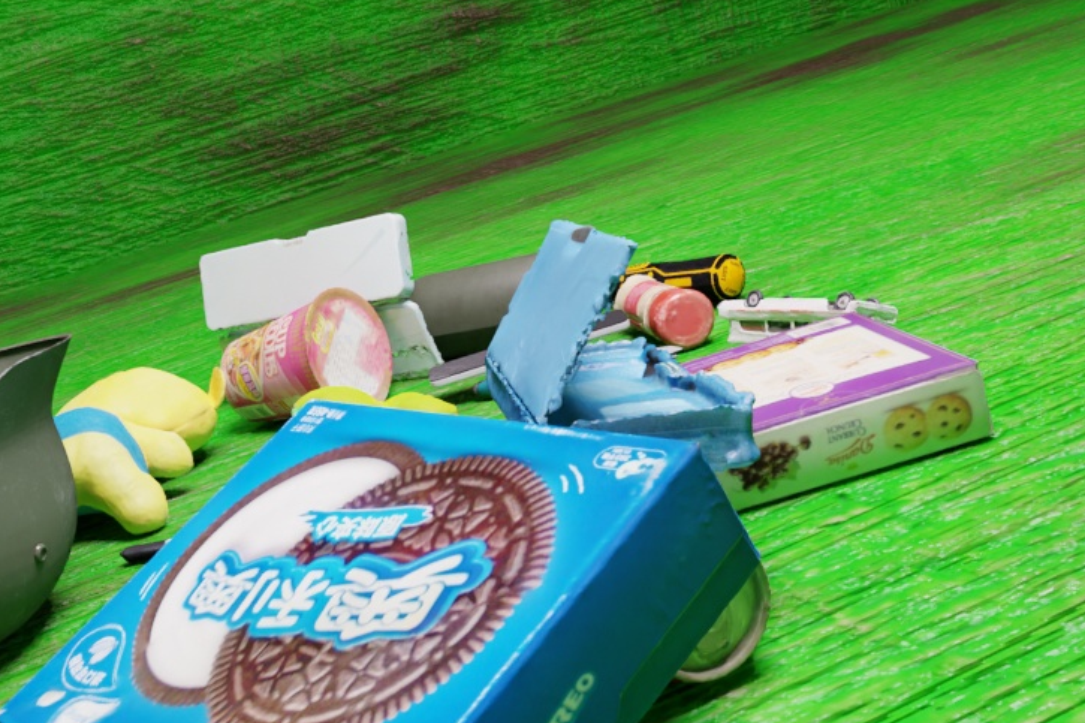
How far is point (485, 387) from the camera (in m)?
0.95
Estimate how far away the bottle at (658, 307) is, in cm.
98.9
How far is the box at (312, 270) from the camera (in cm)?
110.9
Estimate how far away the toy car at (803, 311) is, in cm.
86.1
